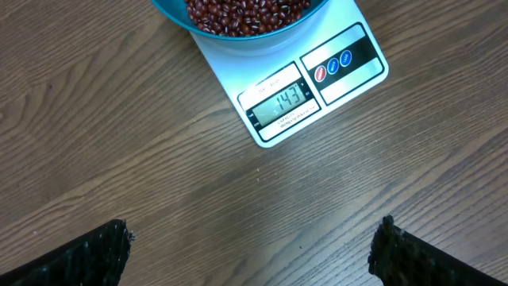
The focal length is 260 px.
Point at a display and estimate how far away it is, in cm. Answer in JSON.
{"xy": [282, 102], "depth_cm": 25.9}
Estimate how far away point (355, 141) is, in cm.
27.3
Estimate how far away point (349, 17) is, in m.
0.248
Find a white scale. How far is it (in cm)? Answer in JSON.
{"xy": [288, 82], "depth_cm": 25.6}
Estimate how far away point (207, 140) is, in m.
0.283
